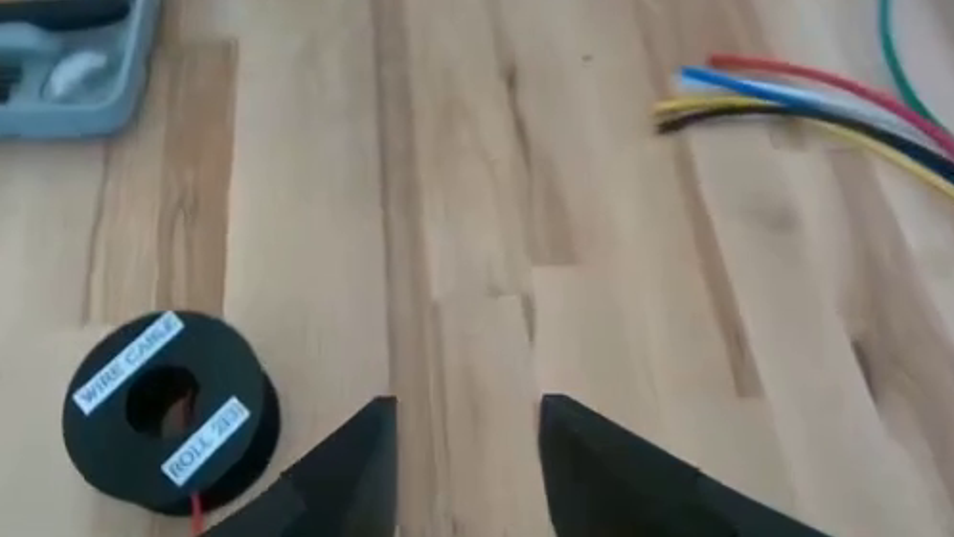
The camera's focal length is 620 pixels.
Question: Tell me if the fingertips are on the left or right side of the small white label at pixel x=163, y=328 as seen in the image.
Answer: Right

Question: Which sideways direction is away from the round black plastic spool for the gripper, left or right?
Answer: Right

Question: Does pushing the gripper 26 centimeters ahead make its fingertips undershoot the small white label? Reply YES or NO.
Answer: NO

